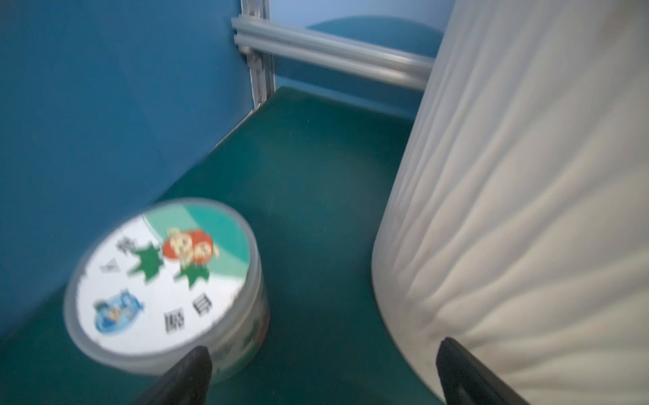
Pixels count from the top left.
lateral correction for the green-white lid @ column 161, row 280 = Left
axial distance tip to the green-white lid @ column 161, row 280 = 0.6 inches
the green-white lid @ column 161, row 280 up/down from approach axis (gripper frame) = Up by 0.8 inches
